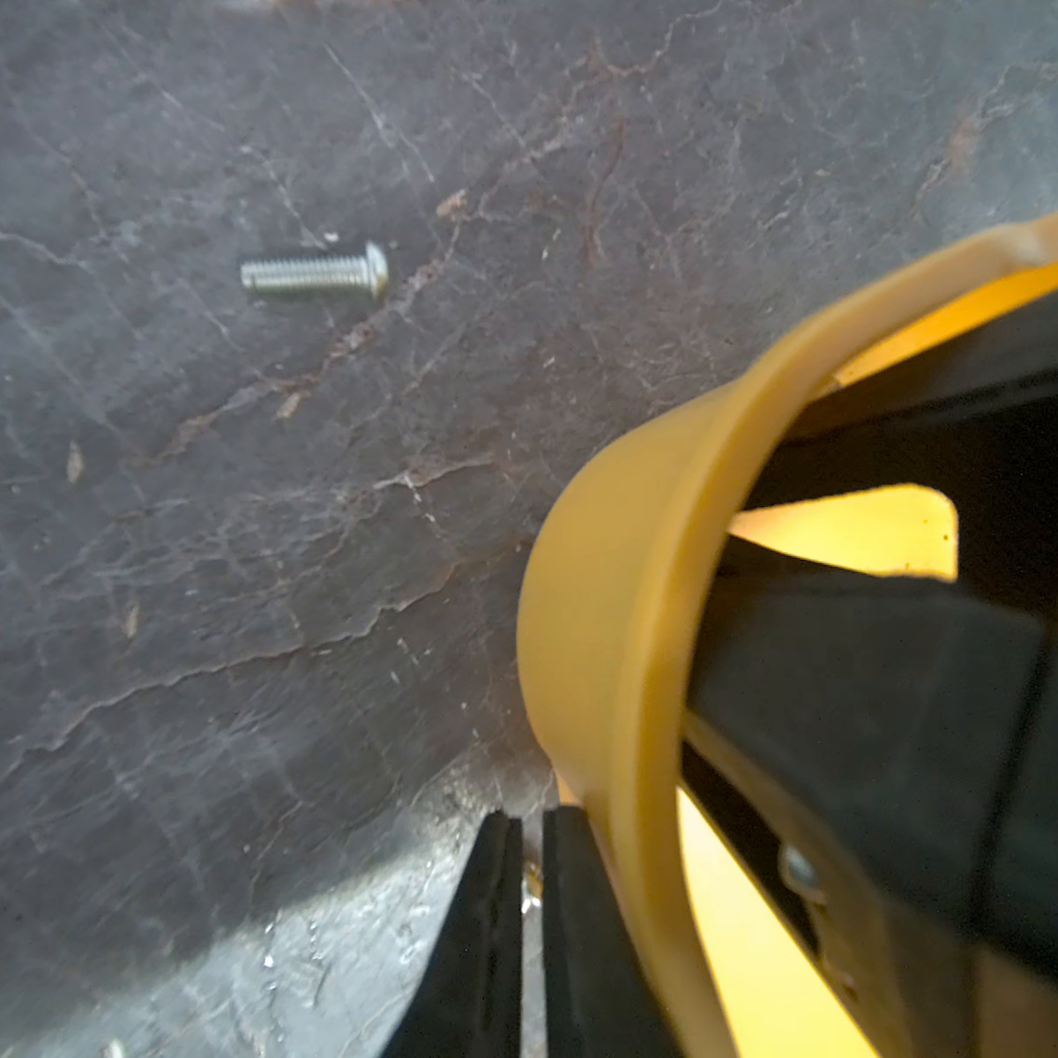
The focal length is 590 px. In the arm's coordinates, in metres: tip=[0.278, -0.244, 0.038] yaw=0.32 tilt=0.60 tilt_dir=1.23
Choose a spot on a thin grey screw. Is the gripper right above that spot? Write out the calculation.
Thin grey screw: pixel (283, 273)
Spot straight below the gripper: (470, 781)
Gap right in the picture ≈ -0.034 m
Gap up in the picture ≈ 0.090 m
Picture right, in the arm's axes = (cos(yaw), sin(yaw)) = (cos(0.32), sin(0.32)) = (0.949, 0.315)
Picture up, in the arm's axes = (-sin(yaw), cos(yaw)) = (-0.315, 0.949)
Move = gap right × picture right + gap up × picture up = -0.034 × (0.949, 0.315) + 0.090 × (-0.315, 0.949) = (-0.061, 0.075) m
New position = tip + move = (0.278, -0.244) + (-0.061, 0.075) = (0.217, -0.169) m
Distance to move = √((-0.061)² + 0.075²) = 0.097 m
Lined up (within 0.02 m)? 0.097 ≥ 0.02, so no
